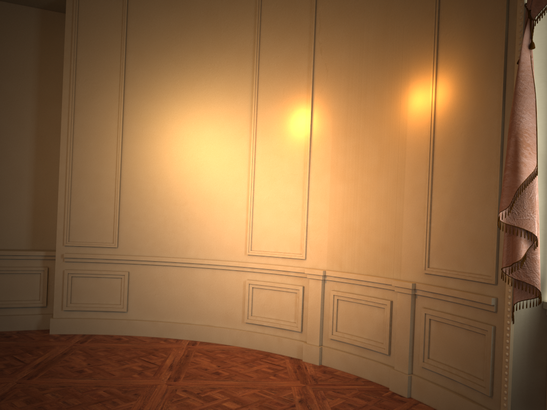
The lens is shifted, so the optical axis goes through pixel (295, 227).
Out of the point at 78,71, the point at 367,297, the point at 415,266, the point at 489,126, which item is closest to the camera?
the point at 489,126

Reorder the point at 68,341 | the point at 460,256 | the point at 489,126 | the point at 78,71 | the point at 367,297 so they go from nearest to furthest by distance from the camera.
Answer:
1. the point at 489,126
2. the point at 460,256
3. the point at 367,297
4. the point at 68,341
5. the point at 78,71

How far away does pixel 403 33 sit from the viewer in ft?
12.8

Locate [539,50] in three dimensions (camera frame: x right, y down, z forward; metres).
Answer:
(1.51, -1.09, 2.93)

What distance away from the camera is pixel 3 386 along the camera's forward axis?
140 inches

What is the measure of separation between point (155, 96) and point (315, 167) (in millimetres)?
2080

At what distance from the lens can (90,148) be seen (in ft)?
17.2

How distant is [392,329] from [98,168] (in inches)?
142

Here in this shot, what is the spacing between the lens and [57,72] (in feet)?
18.5

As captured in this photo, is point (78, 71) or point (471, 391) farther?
point (78, 71)

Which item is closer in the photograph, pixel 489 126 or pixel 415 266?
pixel 489 126

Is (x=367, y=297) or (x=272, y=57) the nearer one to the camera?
(x=367, y=297)

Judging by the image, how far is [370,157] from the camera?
414 cm

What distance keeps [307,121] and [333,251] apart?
1.31 metres

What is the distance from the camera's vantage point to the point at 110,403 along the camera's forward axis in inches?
130

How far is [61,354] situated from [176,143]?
243 cm

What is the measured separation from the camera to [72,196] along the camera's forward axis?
206 inches

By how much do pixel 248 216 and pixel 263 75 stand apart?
1.48m

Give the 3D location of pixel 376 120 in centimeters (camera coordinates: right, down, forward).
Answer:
(71, -92, 411)

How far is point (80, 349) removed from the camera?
4.63m

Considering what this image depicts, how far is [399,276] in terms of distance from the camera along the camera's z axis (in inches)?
151

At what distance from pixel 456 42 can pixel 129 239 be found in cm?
383

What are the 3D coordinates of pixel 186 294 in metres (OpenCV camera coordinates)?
(-1.19, 0.74, 5.20)
